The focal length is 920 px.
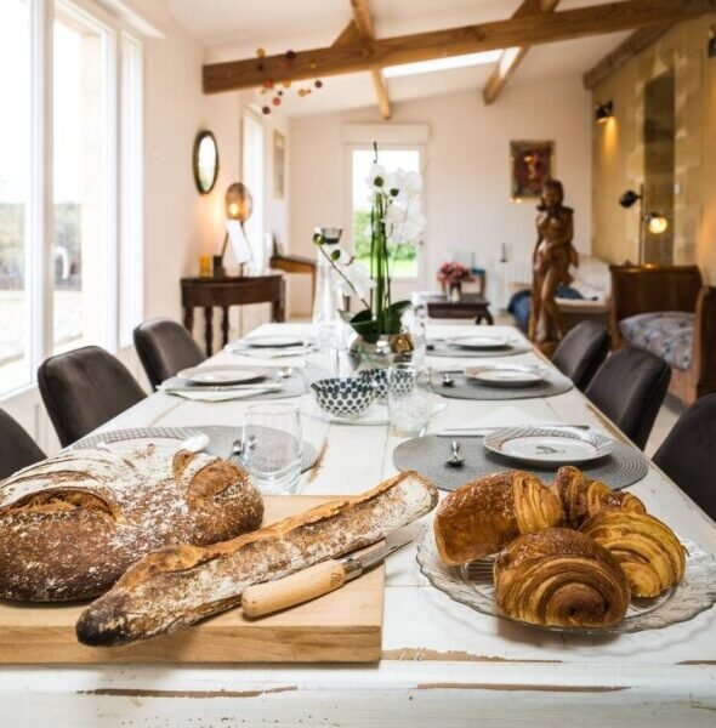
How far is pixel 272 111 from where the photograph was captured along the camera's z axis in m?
9.79

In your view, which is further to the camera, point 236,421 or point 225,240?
point 225,240

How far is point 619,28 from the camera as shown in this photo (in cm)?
710

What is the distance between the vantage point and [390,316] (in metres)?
2.18

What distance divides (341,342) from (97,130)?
2.97 metres

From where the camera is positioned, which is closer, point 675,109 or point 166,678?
point 166,678

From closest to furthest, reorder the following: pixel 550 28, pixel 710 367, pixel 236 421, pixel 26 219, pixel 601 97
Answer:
pixel 236 421 → pixel 26 219 → pixel 710 367 → pixel 550 28 → pixel 601 97

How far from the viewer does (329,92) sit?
984 centimetres

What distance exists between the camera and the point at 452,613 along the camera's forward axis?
848 millimetres

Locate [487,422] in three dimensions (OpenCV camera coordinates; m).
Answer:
(0.26, 0.12, 1.86)

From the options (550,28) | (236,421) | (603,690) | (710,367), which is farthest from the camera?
(550,28)

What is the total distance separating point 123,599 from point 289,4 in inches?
237

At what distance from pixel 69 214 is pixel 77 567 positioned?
3.97 meters

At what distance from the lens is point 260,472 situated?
127 centimetres

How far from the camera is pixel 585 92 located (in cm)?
1117

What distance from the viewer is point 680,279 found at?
7133mm

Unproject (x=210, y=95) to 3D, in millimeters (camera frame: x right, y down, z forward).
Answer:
(-1083, -1973, 6777)

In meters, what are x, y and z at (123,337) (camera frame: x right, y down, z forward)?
(-1.33, -0.15, 5.23)

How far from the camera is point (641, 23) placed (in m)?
7.05

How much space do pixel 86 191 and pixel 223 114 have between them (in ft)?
9.08

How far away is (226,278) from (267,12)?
1810 millimetres

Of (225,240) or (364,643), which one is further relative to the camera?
(225,240)

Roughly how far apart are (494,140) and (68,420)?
9995 millimetres
